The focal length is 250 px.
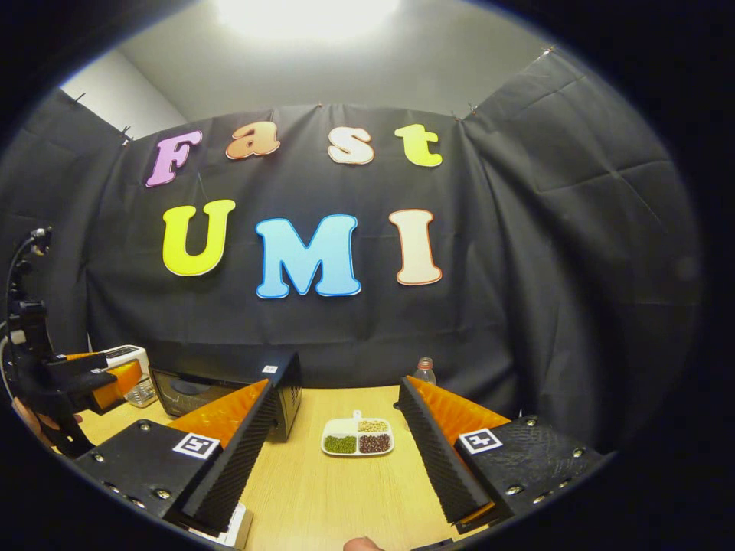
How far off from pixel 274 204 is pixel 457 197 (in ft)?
2.242

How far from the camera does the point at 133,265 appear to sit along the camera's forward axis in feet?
2.077

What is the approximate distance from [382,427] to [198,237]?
34.21 inches

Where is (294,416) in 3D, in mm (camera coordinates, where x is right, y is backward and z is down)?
(-153, -452, 362)

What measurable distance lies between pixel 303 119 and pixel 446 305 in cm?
103.4

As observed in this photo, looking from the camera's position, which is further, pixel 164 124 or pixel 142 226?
pixel 164 124

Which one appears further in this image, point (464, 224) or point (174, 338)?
point (464, 224)

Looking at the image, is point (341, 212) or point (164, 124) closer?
point (341, 212)

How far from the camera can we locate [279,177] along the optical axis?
792 millimetres

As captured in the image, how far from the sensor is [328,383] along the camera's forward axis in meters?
0.707

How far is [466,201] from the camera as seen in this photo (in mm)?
883

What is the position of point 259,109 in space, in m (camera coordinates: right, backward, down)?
(-0.466, -0.830, -0.903)

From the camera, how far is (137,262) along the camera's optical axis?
63.9cm

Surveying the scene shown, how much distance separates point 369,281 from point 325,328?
0.220 m

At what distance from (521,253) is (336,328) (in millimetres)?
688

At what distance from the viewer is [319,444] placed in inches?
14.73

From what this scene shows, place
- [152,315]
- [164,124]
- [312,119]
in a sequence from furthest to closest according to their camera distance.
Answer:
[164,124], [312,119], [152,315]

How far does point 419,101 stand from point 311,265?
1.188 m

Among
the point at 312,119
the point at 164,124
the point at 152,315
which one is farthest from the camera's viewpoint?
the point at 164,124

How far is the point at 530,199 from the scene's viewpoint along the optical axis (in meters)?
0.701

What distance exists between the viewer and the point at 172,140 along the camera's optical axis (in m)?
0.701

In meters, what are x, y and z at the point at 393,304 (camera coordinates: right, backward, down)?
(0.084, -0.784, 0.104)

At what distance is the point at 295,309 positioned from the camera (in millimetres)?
738
